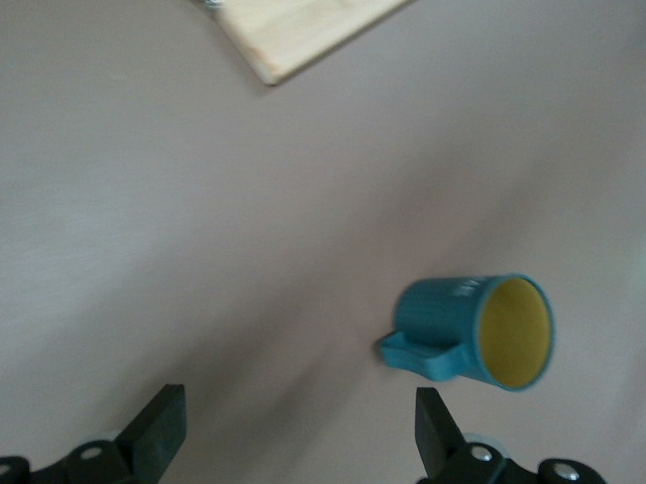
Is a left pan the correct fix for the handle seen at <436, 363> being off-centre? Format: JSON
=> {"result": "no"}
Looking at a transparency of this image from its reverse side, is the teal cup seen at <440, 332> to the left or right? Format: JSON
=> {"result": "left"}
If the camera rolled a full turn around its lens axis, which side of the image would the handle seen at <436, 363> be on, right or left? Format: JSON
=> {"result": "right"}
